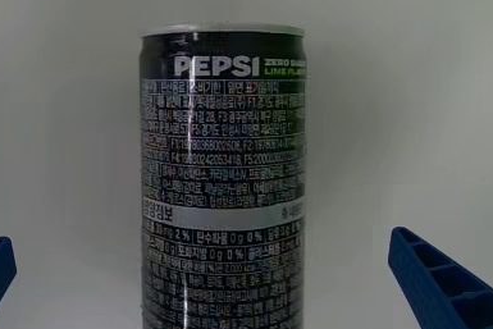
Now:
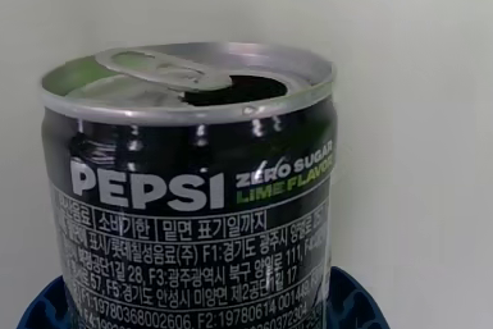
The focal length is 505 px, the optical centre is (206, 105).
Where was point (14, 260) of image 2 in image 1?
[117, 154]
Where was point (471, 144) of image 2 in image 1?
[469, 195]
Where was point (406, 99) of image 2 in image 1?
[435, 145]
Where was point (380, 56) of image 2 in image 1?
[428, 107]
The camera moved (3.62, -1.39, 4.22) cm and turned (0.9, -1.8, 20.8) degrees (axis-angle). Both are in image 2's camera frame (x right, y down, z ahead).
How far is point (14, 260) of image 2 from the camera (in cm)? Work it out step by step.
In image 1: (117, 154)
Lens distortion: small
With the camera's turn undone = (117, 154) rotated by (-0.9, 1.8, -20.8) degrees = (157, 187)
Shift in x = 157 − 14 = 143 px
Pixels from centre = 157 − 206 = -49 px
Depth = (focal length × move right − pixels from centre × move ahead) / shift = (505 × 3.62 − (-49) × 4.22) / 143 = (1828.1 − (-206.78)) / 143 = 2034.88 / 143 = 14.2 cm
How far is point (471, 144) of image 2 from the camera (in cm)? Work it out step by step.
In image 1: (469, 195)
Lens distortion: small
With the camera's turn undone = (469, 195) rotated by (-0.9, 1.8, -20.8) degrees = (506, 101)
Shift in y = 101 − 144 = -43 px
Pixels from centre = 101 − 105 = -4 px
Depth = (focal length × move down − pixels from centre × move ahead) / shift = (505 × (-1.39) − (-4) × 4.22) / (-43) = (-701.95 − (-16.88)) / (-43) = -685.07 / (-43) = 15.9 cm
